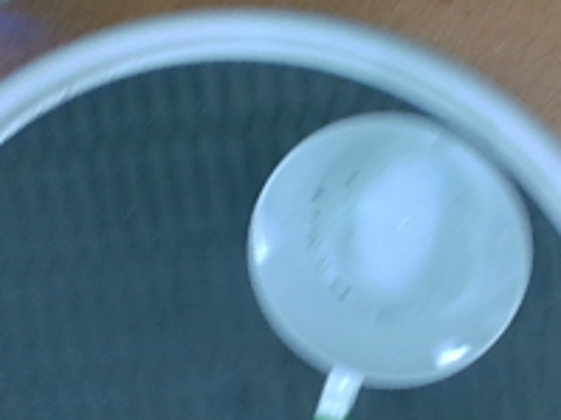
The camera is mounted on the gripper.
is the cup located at (393, 246) closer than 8.3 inches to the camera -> No
